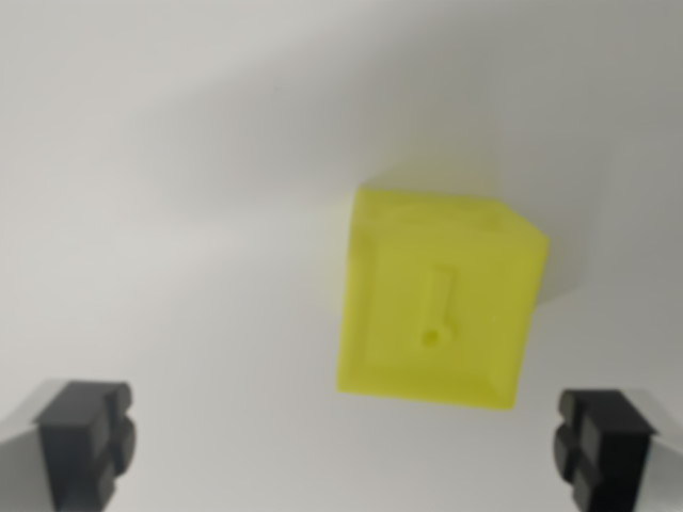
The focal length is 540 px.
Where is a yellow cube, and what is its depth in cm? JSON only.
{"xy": [444, 271], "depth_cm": 14.6}
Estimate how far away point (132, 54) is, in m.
0.180
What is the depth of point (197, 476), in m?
0.229
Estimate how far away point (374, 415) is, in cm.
21.9
